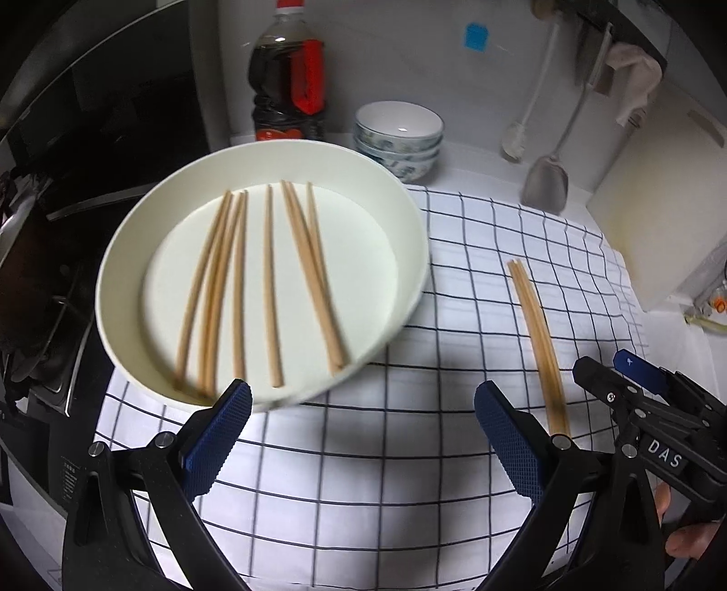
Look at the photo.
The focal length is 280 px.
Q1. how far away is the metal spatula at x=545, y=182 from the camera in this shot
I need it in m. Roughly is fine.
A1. 0.33 m

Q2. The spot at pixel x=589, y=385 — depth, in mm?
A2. 120 mm

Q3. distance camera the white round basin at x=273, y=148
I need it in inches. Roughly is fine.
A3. 11 in

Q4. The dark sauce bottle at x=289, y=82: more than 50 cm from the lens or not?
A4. no

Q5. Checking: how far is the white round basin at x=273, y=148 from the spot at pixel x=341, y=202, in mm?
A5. 105 mm

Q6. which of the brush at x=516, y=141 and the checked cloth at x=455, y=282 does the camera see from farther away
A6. the brush

